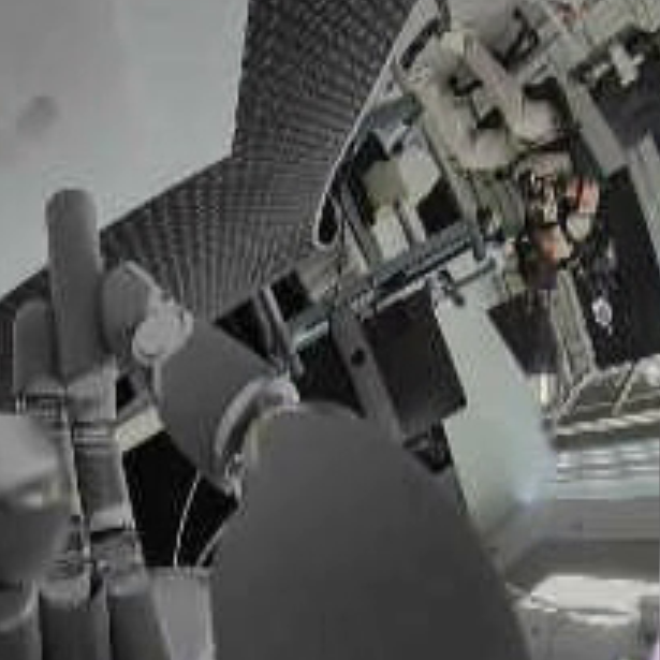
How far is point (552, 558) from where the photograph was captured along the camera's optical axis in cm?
273.7

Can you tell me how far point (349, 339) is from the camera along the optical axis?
1.168 meters

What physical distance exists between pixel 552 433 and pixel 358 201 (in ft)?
9.255

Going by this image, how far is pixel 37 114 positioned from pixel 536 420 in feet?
11.982

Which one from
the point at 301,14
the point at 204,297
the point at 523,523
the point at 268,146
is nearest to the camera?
the point at 301,14

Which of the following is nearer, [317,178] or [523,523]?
[317,178]

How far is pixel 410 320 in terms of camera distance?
123.5 cm

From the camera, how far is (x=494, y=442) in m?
3.267

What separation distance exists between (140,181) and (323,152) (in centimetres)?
16.0

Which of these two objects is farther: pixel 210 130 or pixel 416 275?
pixel 416 275

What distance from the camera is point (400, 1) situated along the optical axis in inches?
8.09

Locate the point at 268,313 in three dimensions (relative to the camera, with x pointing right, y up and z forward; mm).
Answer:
(-157, 34, 1129)

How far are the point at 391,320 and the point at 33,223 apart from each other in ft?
3.657

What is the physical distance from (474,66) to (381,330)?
4.471 feet

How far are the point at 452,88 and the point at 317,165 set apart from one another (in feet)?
7.696

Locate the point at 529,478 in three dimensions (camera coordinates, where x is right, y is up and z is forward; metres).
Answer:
(1.621, -0.842, 3.276)

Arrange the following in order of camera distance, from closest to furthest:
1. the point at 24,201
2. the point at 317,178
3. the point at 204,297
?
the point at 24,201
the point at 317,178
the point at 204,297

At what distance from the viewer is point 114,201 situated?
19.5 centimetres

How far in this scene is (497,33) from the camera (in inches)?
79.91

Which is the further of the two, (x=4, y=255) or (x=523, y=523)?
(x=523, y=523)

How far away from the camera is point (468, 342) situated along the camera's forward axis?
10.722 ft

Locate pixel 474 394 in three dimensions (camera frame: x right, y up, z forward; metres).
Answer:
(1.104, -0.349, 3.269)

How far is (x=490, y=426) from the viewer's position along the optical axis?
326.9cm
